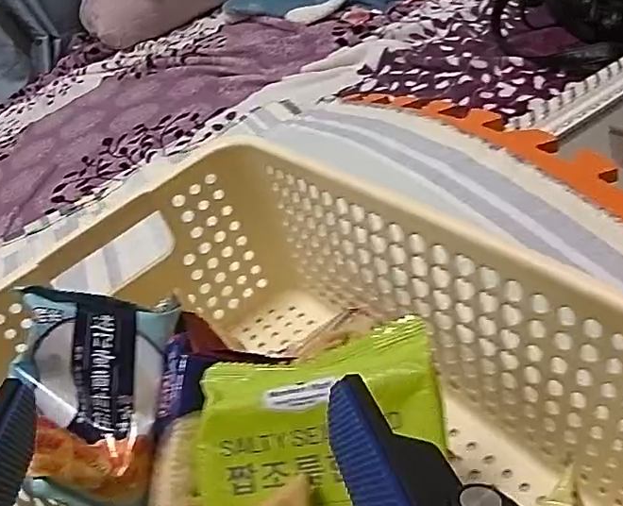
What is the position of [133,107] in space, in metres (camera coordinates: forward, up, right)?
(1.008, 0.270, -0.321)

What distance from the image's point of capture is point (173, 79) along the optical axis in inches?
41.39

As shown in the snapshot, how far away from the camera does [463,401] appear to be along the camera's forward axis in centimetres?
25.5

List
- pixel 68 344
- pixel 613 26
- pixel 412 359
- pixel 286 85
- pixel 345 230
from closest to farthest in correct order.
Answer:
pixel 412 359, pixel 68 344, pixel 345 230, pixel 613 26, pixel 286 85

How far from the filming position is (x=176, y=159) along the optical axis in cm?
76.3

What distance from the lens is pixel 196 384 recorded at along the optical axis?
0.707 feet

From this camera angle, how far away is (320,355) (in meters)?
0.20

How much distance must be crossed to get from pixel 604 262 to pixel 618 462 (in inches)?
5.75

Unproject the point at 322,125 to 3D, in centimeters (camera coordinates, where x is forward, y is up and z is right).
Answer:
(57.2, 12.7, 1.3)

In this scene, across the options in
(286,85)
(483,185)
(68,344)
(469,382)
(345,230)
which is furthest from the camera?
(286,85)

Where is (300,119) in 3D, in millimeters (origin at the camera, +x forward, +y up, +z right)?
(627, 145, -9)

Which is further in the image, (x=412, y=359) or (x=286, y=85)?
(x=286, y=85)

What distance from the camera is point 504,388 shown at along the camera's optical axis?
219mm

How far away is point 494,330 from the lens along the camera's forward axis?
8.08 inches

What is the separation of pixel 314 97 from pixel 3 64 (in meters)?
1.03

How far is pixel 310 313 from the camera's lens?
33.4cm

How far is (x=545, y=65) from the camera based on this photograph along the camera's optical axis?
700 mm

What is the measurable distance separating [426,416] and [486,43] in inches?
29.51

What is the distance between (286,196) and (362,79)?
56.3cm

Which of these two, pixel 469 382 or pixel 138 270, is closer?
pixel 469 382

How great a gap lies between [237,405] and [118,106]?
980 mm

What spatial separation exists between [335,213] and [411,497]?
187mm

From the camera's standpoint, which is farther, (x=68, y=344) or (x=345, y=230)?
(x=345, y=230)
